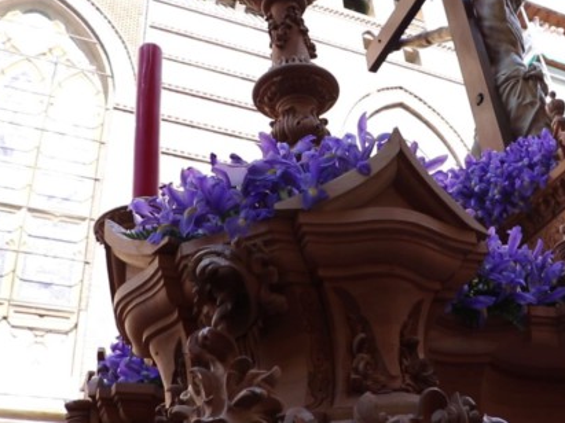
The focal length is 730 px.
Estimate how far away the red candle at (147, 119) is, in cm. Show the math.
Edges: (150, 42), (145, 196)
Real size ≈ 38.9 cm
Size in pixels = sqrt((150 - 145)^2 + (196 - 42)^2) = 154 px
Depth = focal length * real size / size in pixels = 730 * 38.9 / 154 = 184.4 cm
